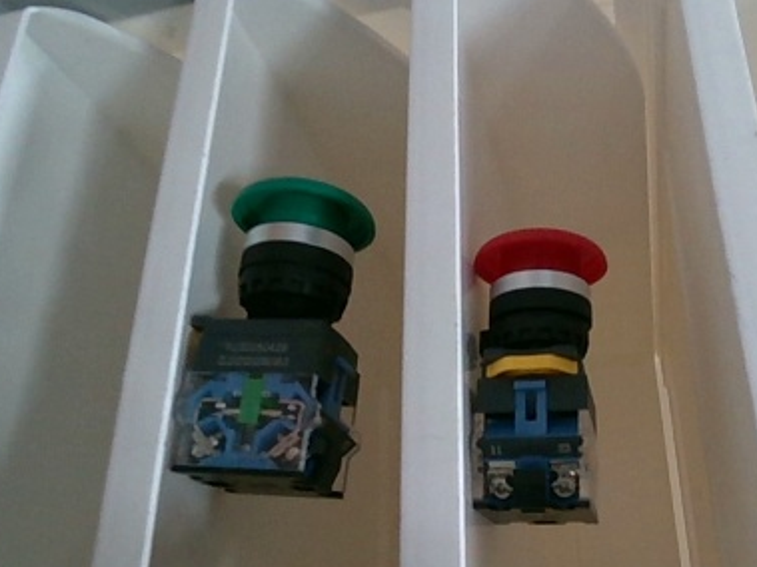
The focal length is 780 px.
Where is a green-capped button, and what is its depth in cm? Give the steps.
Pixel: (306, 200)
Opposite edges: (237, 197), (373, 221)
Size in pixels = sqrt((373 - 237)**2 + (221 - 197)**2) = 138 px
Physical size ~ 3.5 cm
Depth = focal length * physical size / size in pixels = 780 * 3.5 / 138 = 19.8 cm
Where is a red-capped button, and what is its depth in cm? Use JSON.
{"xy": [546, 248], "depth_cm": 19.8}
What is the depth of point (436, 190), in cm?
17.8
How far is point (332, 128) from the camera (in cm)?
26.5
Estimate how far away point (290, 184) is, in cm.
19.4
